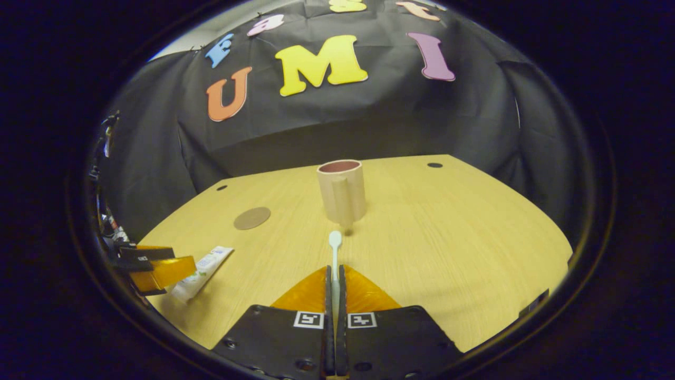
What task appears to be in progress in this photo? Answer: Placing a toothbrush in a mug
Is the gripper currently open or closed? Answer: Closed on an object
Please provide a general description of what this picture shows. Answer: A wide-angle view shows a gripper holding a toothbrush before a mug on a wooden table, with a tube and a second gripper at the left and colorful letters on a black cloth backdrop.
Who's closer to the camera, pixel 451,197 or the counter at 447,237? Answer: The counter at 447,237.
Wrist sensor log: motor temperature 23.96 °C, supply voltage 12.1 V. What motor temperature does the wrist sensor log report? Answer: 23.96 °C
